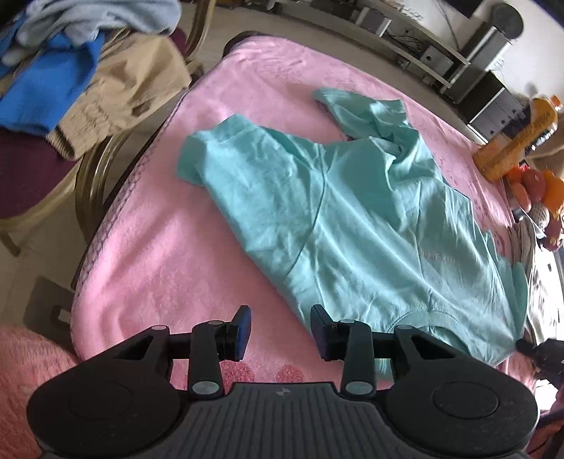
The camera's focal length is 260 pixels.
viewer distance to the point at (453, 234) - 11.0 inches
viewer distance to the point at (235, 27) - 47.3 inches
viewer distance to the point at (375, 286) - 9.0 inches
